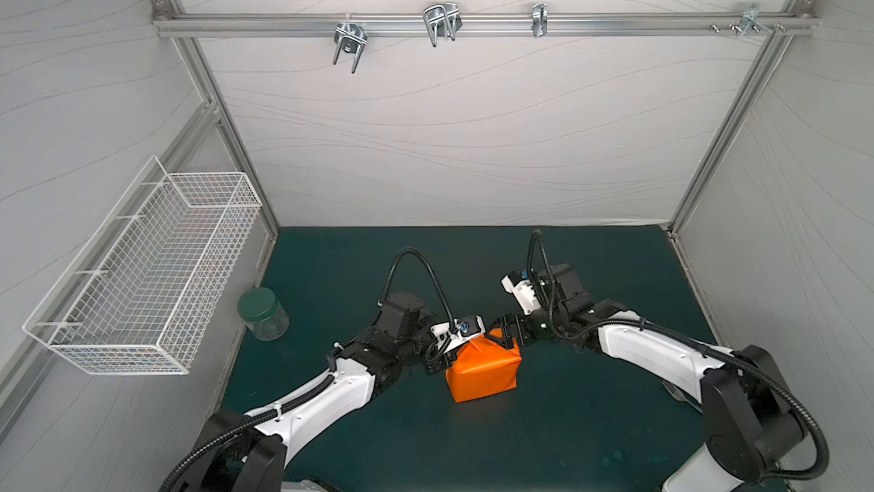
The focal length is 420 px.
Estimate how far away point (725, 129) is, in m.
1.019
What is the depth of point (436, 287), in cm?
72.6
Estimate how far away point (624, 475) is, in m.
0.822
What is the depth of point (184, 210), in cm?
82.0
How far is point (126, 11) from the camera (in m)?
0.733
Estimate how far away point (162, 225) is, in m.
0.763
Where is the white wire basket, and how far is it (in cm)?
(143, 293), 70.0 cm
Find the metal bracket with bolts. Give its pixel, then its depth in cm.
(751, 21), 78.6 cm
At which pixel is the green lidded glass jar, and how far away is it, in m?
(268, 319), 0.940 m
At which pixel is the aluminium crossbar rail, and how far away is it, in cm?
(777, 24), 81.6 cm
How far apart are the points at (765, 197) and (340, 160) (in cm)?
99.9
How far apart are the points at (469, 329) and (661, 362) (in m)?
0.297
